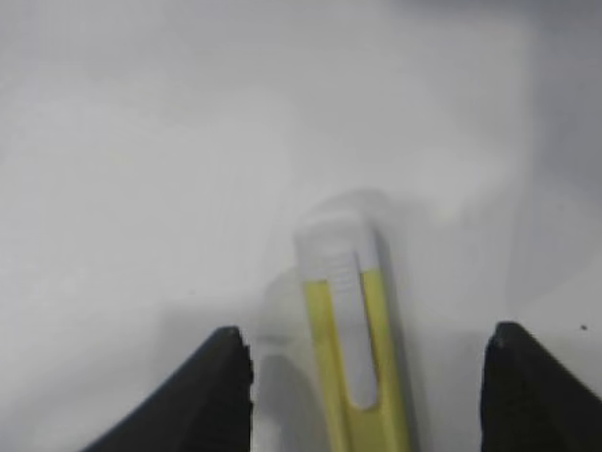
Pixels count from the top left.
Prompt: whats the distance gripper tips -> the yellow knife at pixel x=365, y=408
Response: 1.5 centimeters

